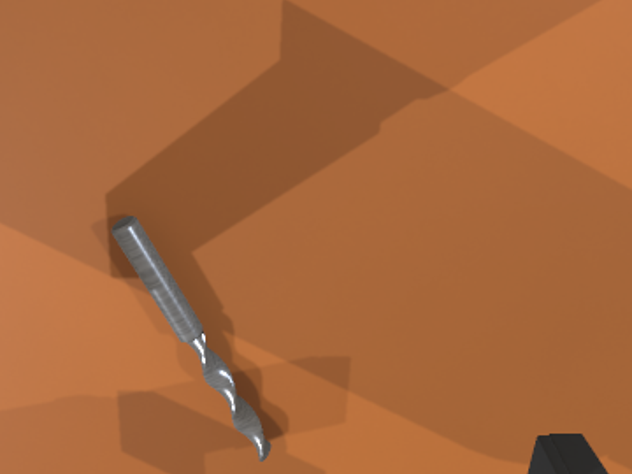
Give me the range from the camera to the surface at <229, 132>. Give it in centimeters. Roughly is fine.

12 centimeters.

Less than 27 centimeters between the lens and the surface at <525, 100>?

Yes.

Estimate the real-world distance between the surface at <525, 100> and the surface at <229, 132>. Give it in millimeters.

46 millimeters.

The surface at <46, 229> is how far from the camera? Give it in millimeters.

122 millimeters.

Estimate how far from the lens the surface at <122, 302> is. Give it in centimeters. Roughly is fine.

13 centimeters.

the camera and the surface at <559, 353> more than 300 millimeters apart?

No.

